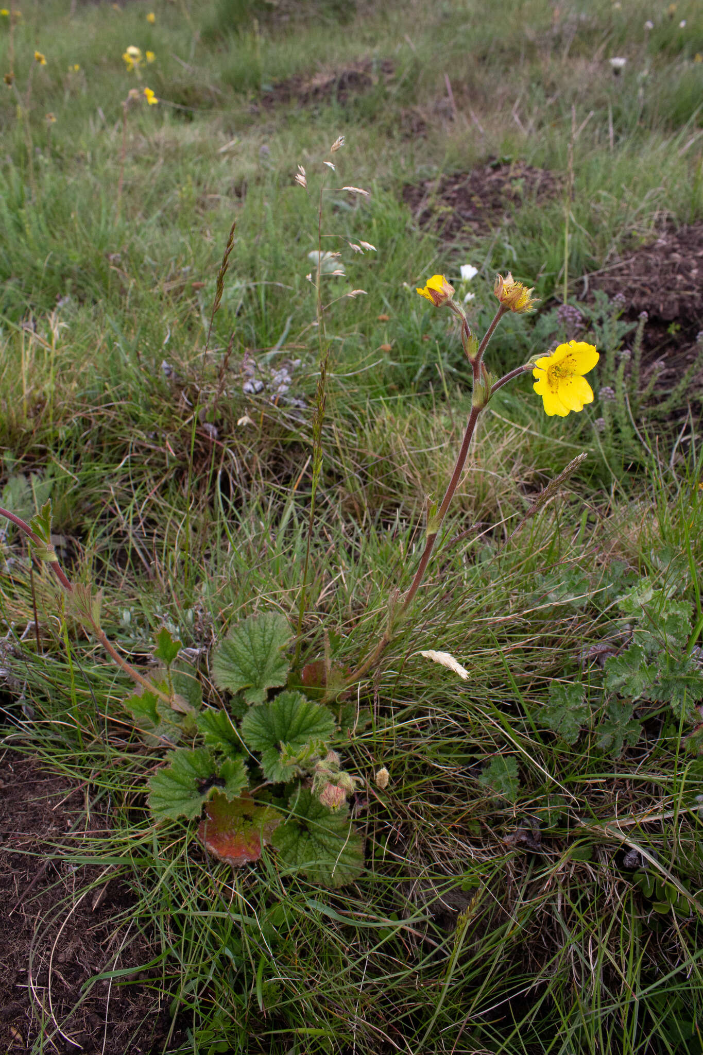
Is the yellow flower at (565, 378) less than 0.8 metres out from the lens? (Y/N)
Y
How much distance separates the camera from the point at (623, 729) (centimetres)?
38.9 centimetres
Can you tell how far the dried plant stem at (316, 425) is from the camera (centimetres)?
35.5 centimetres
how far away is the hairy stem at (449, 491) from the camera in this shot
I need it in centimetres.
35.6 centimetres
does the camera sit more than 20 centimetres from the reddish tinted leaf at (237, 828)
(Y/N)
Y
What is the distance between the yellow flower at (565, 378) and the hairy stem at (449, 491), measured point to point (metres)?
0.080 metres
